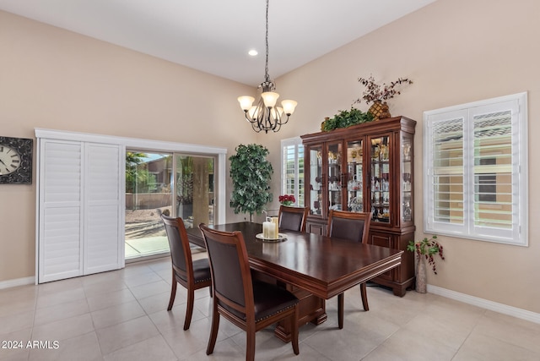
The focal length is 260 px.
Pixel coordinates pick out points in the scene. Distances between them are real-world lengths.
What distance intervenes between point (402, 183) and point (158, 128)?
401 cm

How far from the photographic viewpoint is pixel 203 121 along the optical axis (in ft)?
17.2

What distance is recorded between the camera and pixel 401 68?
141 inches

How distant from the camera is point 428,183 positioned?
329 centimetres

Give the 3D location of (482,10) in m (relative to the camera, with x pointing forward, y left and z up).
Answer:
(2.90, -2.34, 1.87)

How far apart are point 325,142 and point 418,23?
1.91 m

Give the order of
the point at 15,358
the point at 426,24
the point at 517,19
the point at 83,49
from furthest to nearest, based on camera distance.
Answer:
the point at 83,49 > the point at 426,24 > the point at 517,19 > the point at 15,358

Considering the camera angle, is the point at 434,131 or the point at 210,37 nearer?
the point at 434,131

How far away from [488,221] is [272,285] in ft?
8.07

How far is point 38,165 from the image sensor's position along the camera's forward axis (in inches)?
138

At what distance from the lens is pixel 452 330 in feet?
7.98

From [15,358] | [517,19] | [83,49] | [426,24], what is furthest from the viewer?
[83,49]

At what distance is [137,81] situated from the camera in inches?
175

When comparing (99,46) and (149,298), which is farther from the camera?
(99,46)

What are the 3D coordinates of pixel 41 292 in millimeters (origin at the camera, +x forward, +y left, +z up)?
(3273, 2843, -1398)

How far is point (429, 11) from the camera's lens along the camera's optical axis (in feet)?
10.8

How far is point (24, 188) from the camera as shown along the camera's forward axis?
11.6 feet

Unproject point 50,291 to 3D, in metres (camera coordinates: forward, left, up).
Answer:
(3.32, 2.78, -1.40)

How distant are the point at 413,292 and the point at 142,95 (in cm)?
502

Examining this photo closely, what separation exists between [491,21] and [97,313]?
5227mm

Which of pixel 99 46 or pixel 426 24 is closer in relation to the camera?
pixel 426 24

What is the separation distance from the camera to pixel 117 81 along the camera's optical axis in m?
4.24

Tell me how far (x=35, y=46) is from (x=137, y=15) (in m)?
1.50
